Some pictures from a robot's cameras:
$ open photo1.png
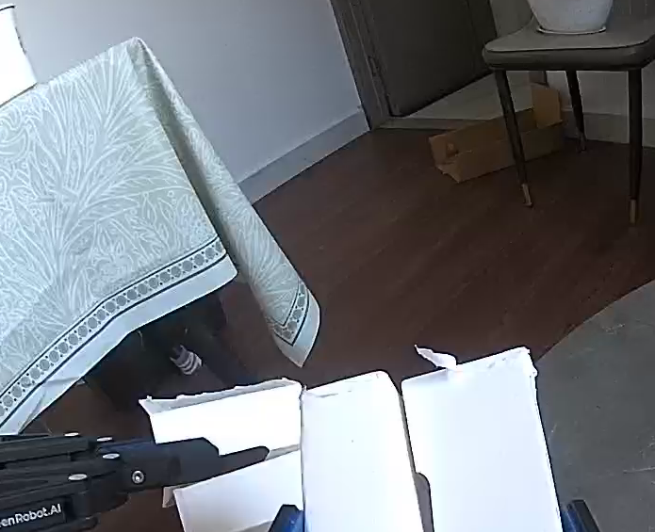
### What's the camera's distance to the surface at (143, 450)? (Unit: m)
0.217

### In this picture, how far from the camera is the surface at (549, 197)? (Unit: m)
1.467

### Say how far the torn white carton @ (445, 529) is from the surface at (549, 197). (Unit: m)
1.501

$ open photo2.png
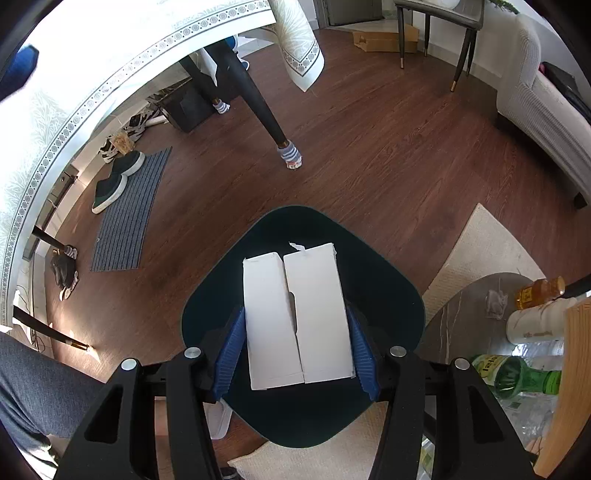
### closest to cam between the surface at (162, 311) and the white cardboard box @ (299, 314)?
white cardboard box @ (299, 314)

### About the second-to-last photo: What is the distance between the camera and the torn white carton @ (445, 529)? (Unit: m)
0.099

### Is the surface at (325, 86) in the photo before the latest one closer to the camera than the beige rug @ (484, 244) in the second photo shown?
no

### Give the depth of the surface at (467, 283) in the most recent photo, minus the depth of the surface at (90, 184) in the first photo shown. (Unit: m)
-0.126

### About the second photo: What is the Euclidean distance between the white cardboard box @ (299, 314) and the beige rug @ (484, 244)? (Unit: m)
0.610

